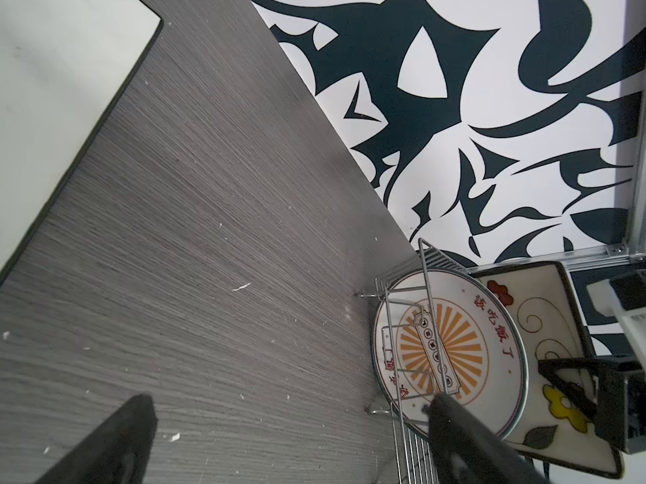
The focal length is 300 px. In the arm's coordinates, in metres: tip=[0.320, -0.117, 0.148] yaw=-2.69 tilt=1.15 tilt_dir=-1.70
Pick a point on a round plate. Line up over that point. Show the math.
Round plate: at (482, 361)
Where the gripper would land: (100, 400)
Error right in the image ≈ 0.339 m
Error up in the image ≈ 0.026 m
Image right, in the arm's axes = (cos(yaw), sin(yaw)) = (cos(-2.69), sin(-2.69)) = (-0.900, -0.436)
Image up, in the arm's axes = (-sin(yaw), cos(yaw)) = (0.436, -0.900)
Move = error right × image right + error up × image up = 0.339 × (-0.900, -0.436) + 0.026 × (0.436, -0.900) = (-0.294, -0.171) m
Target = tip + move = (0.320, -0.117) + (-0.294, -0.171) = (0.026, -0.288) m
Distance to move = √((-0.294)² + (-0.171)²) = 0.340 m
Lined up to begin with (within 0.02 m)? 0.340 ≥ 0.02, so no
